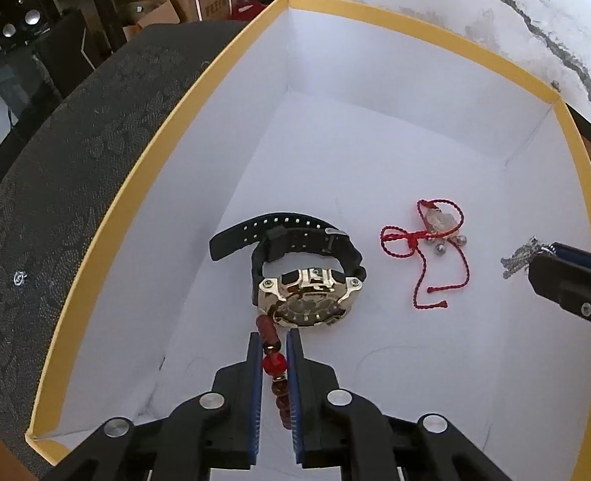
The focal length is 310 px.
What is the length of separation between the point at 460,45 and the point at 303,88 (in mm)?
152

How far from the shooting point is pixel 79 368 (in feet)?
0.28

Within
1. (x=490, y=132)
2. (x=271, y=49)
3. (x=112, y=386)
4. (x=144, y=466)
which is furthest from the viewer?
(x=490, y=132)

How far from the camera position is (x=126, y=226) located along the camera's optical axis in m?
0.10

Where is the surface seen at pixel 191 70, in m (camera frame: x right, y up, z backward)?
(-0.113, 0.196, -0.298)

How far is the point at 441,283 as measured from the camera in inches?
7.99

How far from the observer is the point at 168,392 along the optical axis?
16.0cm

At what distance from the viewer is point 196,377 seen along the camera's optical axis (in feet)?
0.55

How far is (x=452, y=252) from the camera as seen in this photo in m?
0.21

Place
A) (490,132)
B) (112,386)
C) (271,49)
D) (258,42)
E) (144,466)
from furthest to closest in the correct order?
(490,132) → (271,49) → (258,42) → (112,386) → (144,466)

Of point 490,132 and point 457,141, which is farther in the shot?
point 457,141

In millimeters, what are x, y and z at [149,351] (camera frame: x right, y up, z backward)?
(-80, -61, -147)

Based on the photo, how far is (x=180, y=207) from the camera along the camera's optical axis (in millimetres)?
146

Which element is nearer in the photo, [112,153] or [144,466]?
[144,466]

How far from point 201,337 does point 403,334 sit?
0.13m

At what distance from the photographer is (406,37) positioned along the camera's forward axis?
0.19 m

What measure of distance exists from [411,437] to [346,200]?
0.583 ft

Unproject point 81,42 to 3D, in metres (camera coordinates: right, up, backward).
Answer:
(-0.608, 0.610, -0.600)

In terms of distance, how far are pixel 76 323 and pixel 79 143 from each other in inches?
10.00

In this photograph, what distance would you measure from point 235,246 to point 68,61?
90.5 cm

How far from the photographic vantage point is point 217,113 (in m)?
0.15

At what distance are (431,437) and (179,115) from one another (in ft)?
0.48

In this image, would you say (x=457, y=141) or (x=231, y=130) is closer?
(x=231, y=130)
